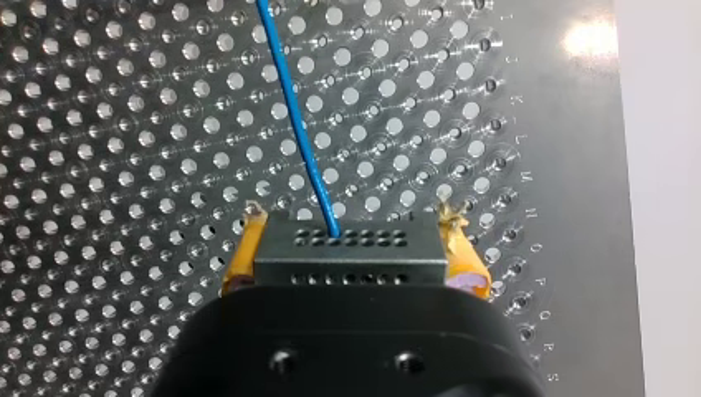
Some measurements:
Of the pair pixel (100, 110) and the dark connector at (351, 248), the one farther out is pixel (100, 110).
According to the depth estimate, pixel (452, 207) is 10.6 inches from the camera.
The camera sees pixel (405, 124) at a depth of 10.4 inches.
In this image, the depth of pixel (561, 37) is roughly 9.5 inches.
